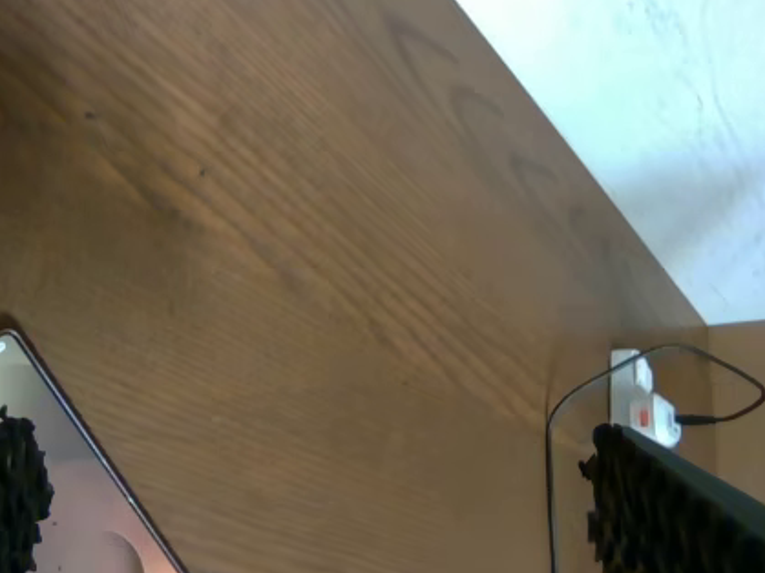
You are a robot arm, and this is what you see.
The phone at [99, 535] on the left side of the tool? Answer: Yes.
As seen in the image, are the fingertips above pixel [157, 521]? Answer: Yes.
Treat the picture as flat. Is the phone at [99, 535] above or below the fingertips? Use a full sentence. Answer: In the picture, the phone at [99, 535] is below the fingertips.
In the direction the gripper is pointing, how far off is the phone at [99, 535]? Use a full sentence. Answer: Only counting the approach direction, the phone at [99, 535] is forward of the fingertip plane by 96 mm.
